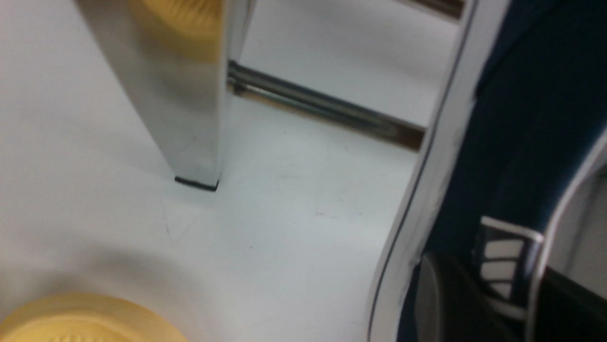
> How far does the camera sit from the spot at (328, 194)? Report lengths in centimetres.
I'd estimate 24 centimetres.
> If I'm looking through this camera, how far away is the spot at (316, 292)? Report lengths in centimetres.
Roughly 23 centimetres from the viewpoint.
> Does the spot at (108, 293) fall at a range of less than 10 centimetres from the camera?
No.
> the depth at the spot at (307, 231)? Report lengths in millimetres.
Estimated at 232 millimetres.
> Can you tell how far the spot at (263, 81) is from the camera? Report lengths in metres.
0.16 metres, roughly.
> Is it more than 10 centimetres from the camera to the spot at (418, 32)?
Yes.
